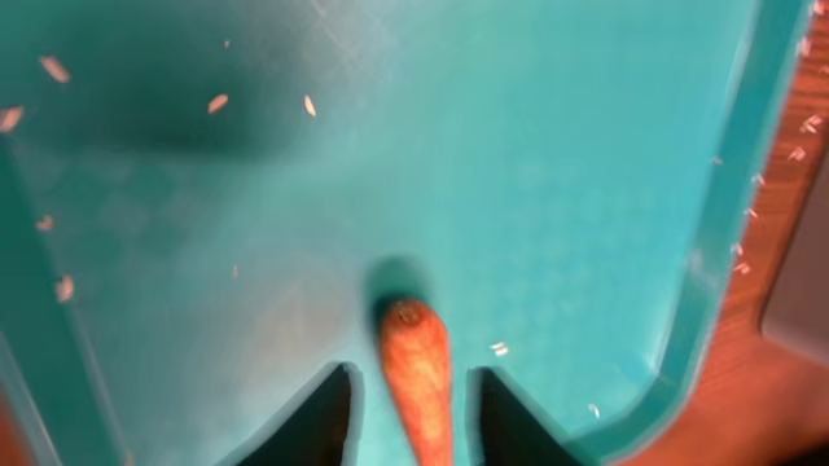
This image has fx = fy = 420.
For alignment with the teal tray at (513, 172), what lateral step should the arm take? Answer in inches.

1.6 right

find the forward offset of the carrot from the fingertips along the tool axis
Answer in inches. Number only.

1.8

Is the teal tray beyond where the jaws end up after a 5 inches advance along their pointing direction?

No.

In its own camera frame, must the tool tip rise or drop to point straight at the teal tray?

up

